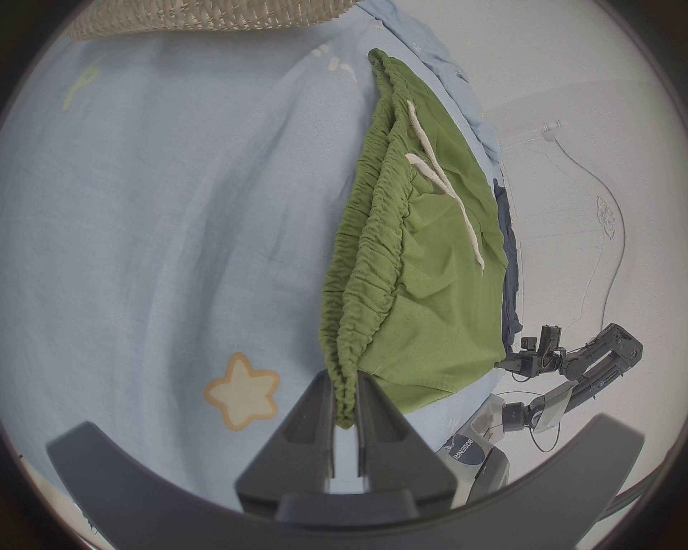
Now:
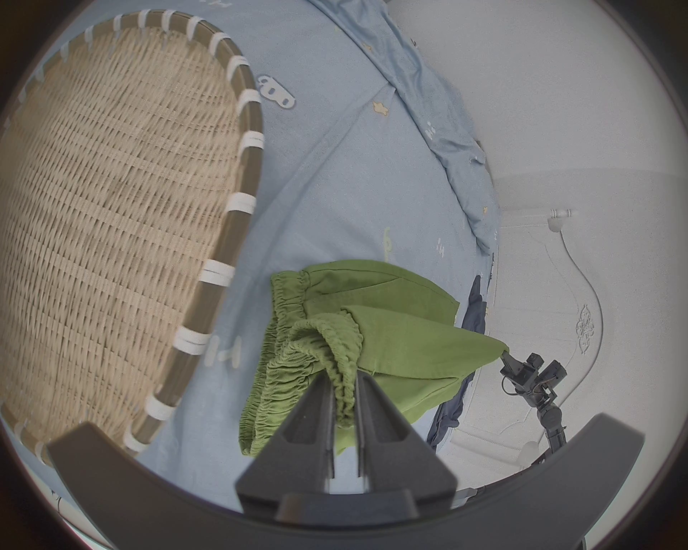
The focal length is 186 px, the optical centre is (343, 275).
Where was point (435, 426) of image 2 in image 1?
[505, 318]
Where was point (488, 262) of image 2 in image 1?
[499, 170]
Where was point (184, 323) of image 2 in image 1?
moved
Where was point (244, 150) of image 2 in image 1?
moved
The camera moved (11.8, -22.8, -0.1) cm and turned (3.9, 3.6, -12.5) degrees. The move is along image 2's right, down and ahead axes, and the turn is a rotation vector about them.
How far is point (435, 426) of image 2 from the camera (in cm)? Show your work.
Match in image 1: (505, 318)
Lens distortion: too large to triangulate
Estimated depth: about 45.0 cm
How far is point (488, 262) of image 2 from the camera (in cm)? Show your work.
Match in image 1: (499, 170)
Lens distortion: too large to triangulate
Estimated depth: about 83.1 cm
